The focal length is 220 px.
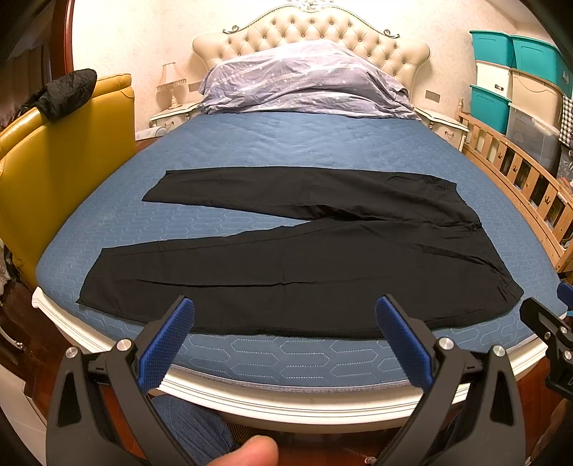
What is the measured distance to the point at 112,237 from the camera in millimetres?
419

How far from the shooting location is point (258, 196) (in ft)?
1.609

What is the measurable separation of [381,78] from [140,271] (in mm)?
1609

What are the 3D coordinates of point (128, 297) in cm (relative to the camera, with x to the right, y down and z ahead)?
(-26.3, 10.2, 29.2)

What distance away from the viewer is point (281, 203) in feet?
1.529

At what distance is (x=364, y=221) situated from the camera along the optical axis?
1.327 ft

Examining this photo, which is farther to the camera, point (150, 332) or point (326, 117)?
point (326, 117)

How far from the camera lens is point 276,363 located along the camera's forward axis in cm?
23.9

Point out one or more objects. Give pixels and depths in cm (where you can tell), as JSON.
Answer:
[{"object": "blue mattress", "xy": [279, 143], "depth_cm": 76.8}, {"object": "headboard", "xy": [311, 28]}]

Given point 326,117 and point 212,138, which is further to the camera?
point 326,117

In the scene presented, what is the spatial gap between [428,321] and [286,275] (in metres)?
0.225

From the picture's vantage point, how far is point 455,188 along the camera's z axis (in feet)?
1.631

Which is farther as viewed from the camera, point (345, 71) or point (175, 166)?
point (345, 71)

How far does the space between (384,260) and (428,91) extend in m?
2.047

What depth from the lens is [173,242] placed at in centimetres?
39.3

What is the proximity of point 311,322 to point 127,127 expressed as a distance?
1.082 metres

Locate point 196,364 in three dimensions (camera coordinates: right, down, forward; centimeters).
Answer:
(-11.7, 16.6, 23.5)

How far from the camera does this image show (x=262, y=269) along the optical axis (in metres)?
0.342
